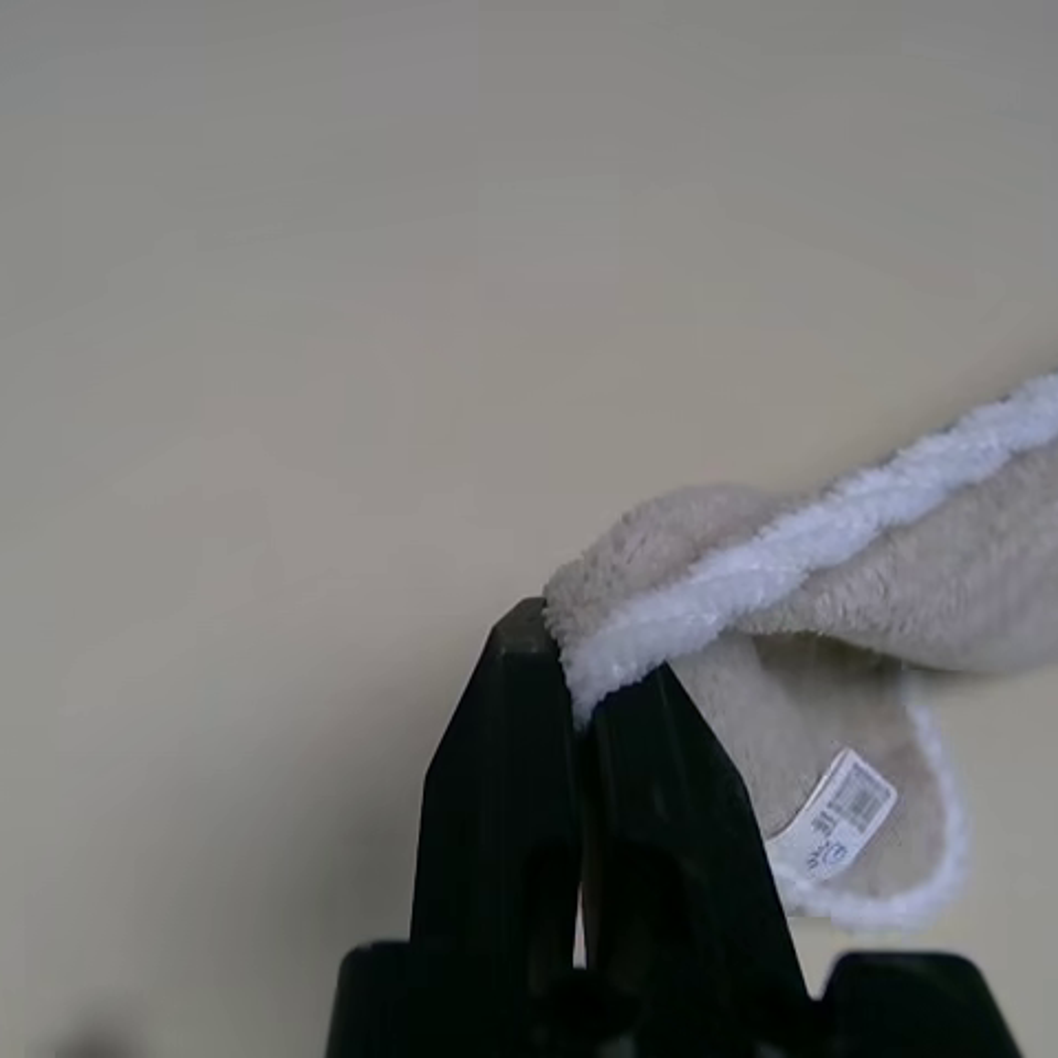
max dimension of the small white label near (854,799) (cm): 3
